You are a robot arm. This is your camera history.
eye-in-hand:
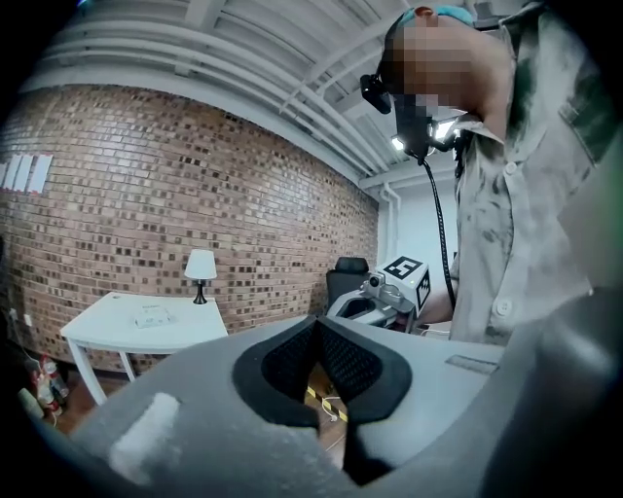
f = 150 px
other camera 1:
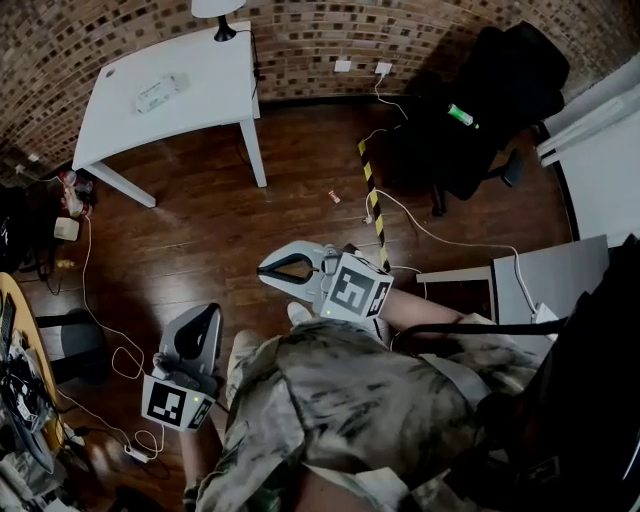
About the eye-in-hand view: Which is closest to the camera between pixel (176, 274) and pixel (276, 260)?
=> pixel (176, 274)
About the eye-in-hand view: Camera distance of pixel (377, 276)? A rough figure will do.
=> 23 cm
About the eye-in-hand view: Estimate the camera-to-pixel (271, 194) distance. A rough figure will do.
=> 124 cm
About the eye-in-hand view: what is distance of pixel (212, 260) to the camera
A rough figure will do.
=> 83 cm
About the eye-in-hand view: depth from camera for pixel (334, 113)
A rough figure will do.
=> 109 cm
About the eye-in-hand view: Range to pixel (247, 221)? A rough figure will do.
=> 111 cm
